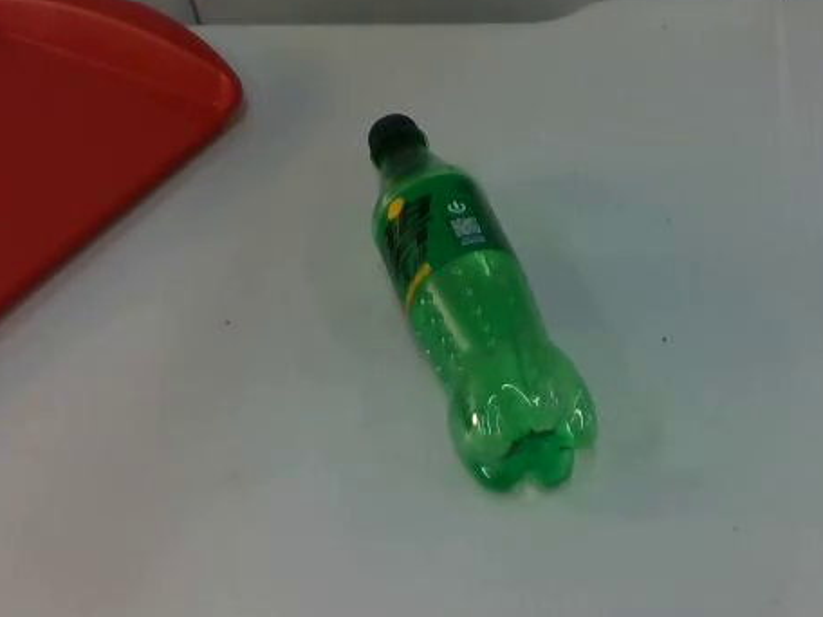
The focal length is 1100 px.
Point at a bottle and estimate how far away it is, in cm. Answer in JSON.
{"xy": [520, 399], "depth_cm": 44.9}
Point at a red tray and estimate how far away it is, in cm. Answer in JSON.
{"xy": [87, 96], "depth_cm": 67.8}
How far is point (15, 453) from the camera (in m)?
0.51
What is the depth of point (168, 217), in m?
0.61
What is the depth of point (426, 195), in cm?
51.1
